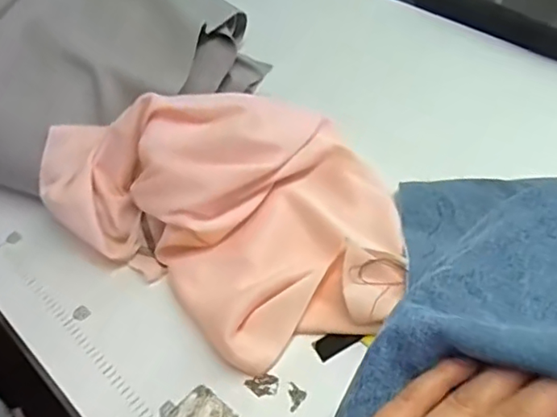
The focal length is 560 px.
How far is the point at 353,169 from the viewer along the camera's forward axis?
0.43 m

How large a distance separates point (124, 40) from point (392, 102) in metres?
0.42

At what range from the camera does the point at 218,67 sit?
0.51 m

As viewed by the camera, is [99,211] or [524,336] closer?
[524,336]

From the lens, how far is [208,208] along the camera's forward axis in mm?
389

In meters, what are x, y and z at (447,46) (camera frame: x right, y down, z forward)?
(0.229, -0.220, 0.744)

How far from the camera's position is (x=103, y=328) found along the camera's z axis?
1.233 feet

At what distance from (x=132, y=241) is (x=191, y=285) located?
0.06 meters

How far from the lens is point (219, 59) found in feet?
1.70

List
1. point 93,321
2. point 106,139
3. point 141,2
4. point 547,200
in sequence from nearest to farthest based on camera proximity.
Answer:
point 547,200
point 93,321
point 106,139
point 141,2

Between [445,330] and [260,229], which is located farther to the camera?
[260,229]

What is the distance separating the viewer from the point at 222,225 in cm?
40.3

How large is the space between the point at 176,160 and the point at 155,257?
77 millimetres

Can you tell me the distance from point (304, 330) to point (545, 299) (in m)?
0.15

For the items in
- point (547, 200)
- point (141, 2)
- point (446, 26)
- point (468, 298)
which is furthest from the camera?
point (446, 26)

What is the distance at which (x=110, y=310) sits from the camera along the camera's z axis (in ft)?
1.26

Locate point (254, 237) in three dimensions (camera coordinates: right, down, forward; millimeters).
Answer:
(-17, 20, 399)

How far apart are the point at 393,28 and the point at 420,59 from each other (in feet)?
0.18

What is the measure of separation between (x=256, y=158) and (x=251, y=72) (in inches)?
7.26

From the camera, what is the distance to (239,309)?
35.8cm

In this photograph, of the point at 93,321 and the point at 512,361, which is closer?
the point at 512,361

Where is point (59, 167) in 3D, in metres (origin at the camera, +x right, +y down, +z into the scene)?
(-0.159, -0.030, 0.411)

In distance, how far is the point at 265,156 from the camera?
40.2 cm
